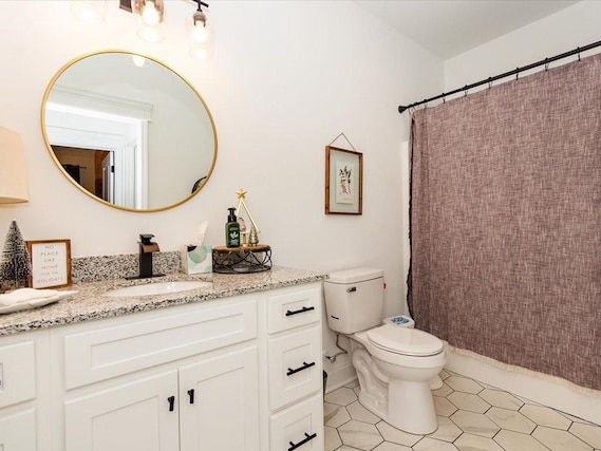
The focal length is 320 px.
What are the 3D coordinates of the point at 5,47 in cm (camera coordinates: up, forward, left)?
(64, 110, 106)

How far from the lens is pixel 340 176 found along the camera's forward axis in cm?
219

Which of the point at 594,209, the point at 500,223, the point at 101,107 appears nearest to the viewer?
the point at 101,107

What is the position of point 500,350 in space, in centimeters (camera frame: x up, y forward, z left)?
(-82, 216, -130)

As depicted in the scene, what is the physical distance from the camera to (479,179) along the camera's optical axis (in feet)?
7.38

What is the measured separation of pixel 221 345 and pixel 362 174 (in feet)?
5.44

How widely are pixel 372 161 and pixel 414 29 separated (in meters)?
1.14

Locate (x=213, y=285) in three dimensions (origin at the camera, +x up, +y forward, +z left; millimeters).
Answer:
(-228, 1196, 329)

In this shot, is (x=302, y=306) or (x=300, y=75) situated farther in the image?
(x=300, y=75)

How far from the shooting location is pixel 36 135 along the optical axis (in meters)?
1.17

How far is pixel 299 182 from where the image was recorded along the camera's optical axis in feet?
6.45

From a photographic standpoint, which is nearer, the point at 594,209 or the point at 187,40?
the point at 187,40

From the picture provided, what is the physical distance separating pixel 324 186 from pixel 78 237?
4.55 feet

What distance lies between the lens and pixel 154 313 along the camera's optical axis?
95cm

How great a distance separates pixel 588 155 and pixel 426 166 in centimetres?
94

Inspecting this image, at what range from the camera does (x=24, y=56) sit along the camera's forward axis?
114 cm

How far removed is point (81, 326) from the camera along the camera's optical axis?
83 cm

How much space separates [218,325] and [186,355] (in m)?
0.13

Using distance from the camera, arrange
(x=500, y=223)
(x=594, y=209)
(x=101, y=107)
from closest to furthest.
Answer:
(x=101, y=107), (x=594, y=209), (x=500, y=223)

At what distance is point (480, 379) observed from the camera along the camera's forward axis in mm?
2289

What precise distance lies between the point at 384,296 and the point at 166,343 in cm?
187

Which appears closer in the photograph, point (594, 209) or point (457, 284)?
point (594, 209)

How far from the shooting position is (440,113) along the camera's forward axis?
2.44m
